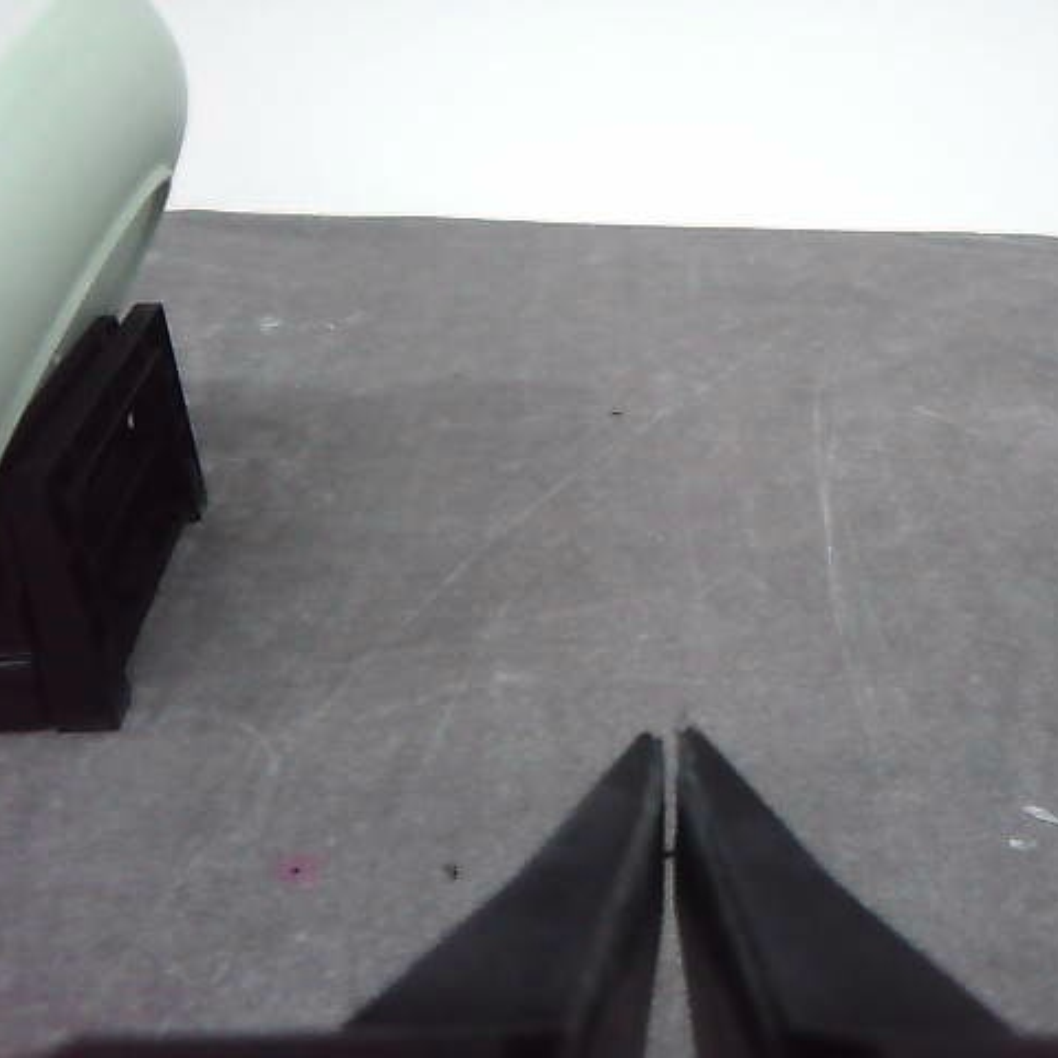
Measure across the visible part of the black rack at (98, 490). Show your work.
Actual size ~ 13.4 cm
Edges: (4, 730), (163, 316)
Size in pixels = sqrt((163 - 4)**2 + (730 - 316)**2) = 443 px
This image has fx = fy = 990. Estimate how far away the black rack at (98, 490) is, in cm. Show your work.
Distance from the camera = focal length * actual size / size in pixels = 990 * 13.4 / 443 = 29.9 cm
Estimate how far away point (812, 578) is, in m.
0.36
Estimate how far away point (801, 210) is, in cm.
69.6
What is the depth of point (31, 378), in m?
0.22
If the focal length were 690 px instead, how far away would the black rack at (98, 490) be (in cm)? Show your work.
Distance from the camera = focal length * actual size / size in pixels = 690 * 13.4 / 443 = 20.9 cm
